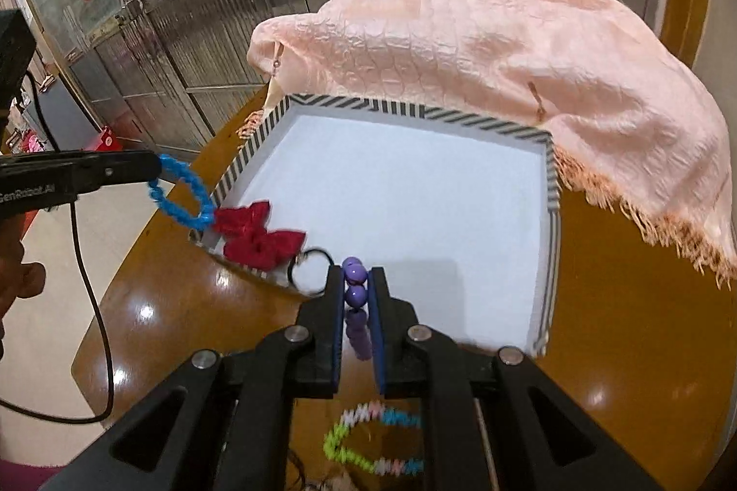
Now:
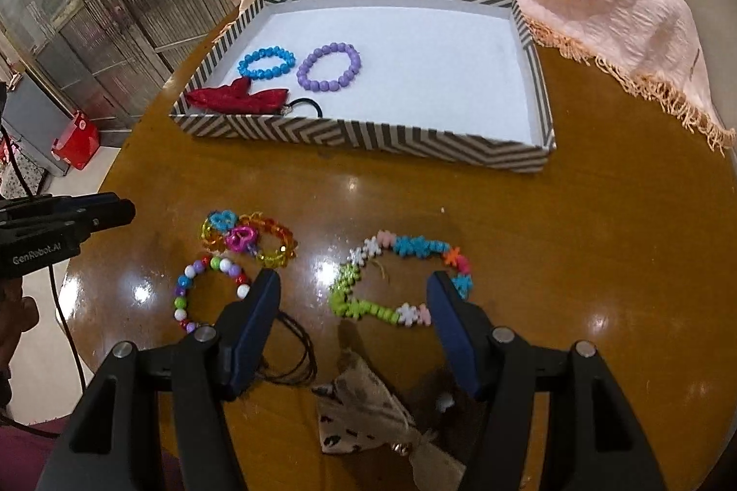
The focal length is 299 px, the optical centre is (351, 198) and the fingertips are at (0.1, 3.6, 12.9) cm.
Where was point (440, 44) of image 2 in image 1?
[464, 192]
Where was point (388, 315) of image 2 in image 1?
[367, 466]
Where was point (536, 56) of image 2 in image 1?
[558, 225]
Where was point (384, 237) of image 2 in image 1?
[374, 409]
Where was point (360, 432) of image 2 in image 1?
out of view
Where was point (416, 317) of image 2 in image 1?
[389, 469]
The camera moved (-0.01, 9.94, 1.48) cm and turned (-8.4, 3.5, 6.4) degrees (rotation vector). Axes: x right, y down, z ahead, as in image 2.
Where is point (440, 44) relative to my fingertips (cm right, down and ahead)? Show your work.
Match in image 1: (464, 192)
Lens distortion: too large to triangulate
Depth ≈ 26.5 cm
Right of the camera ≈ 9.0 cm
Down from the camera ≈ -15.6 cm
From the fingertips = (right, down, depth) - fingertips = (9.0, -15.6, 26.5) - (0.1, 3.6, 12.9) = (8.9, -19.2, 13.6) cm
Between the fingers? no
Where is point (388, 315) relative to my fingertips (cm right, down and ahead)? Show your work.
Match in image 1: (367, 466)
Lens distortion: too large to triangulate
Depth ≈ 16.2 cm
Right of the camera ≈ 2.1 cm
Down from the camera ≈ 6.8 cm
From the fingertips = (right, down, depth) - fingertips = (2.1, 6.8, 16.2) - (0.1, 3.6, 12.9) = (2.0, 3.2, 3.3) cm
Between the fingers? no
